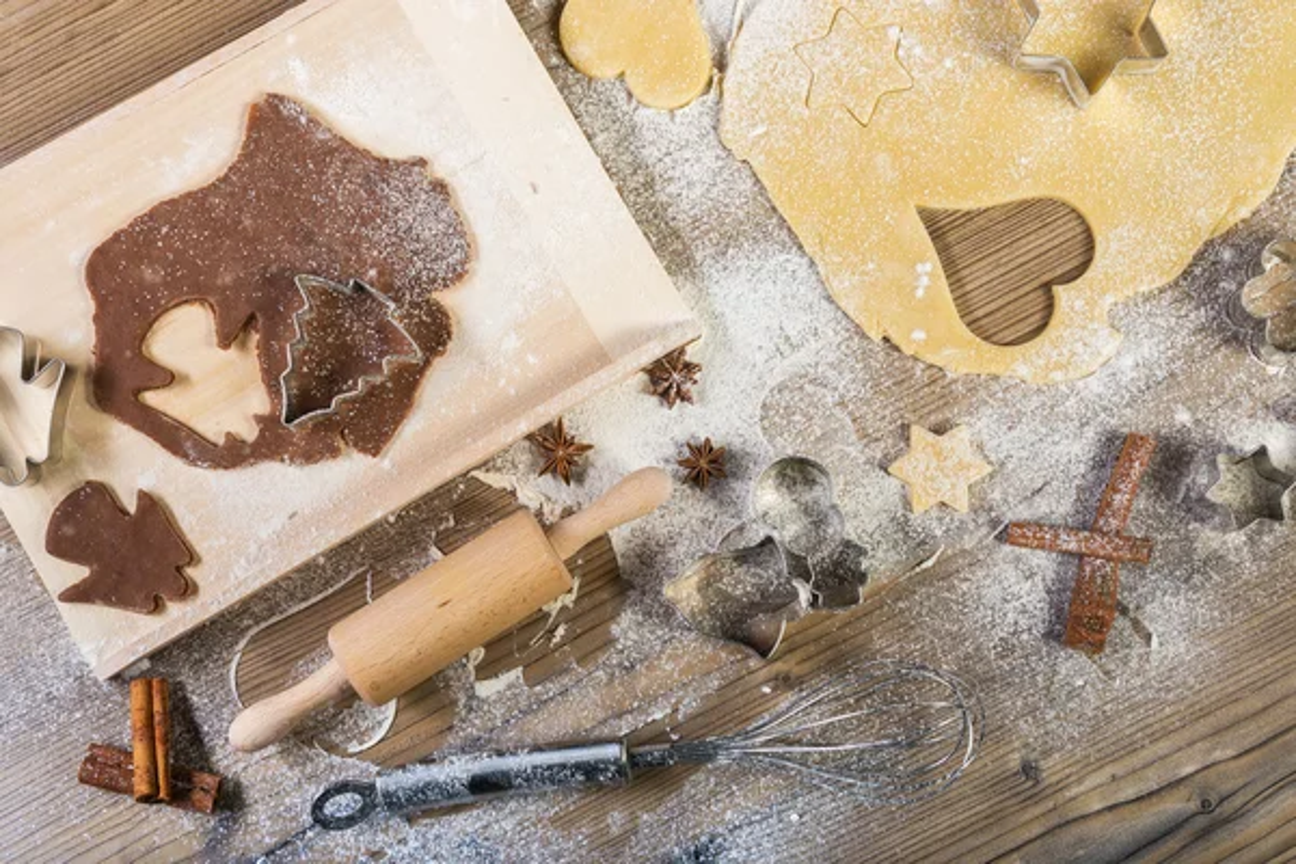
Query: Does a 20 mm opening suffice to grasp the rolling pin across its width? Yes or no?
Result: no
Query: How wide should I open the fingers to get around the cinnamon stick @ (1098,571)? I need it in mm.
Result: approx. 15 mm
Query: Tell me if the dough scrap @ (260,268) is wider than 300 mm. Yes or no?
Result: no
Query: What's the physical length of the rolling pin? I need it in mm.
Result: approx. 188 mm
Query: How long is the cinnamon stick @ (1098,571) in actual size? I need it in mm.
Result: approx. 88 mm
